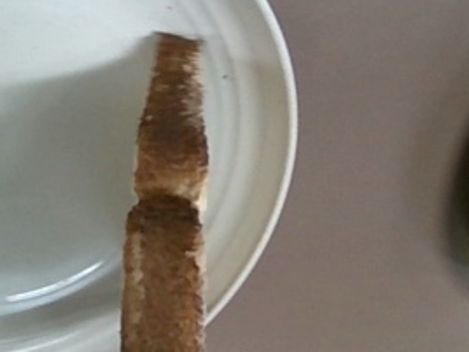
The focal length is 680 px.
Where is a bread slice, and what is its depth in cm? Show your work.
Pixel: (167, 270)
Opposite edges: (127, 230), (202, 231)
Size in pixels = sqrt((202 - 127)^2 + (231 - 230)^2) = 75 px
Real size: about 1.6 cm
Depth = focal length * real size / size in pixels = 680 * 1.6 / 75 = 14.5 cm
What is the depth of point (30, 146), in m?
0.224
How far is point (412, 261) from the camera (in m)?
0.356
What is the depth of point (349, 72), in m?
0.285
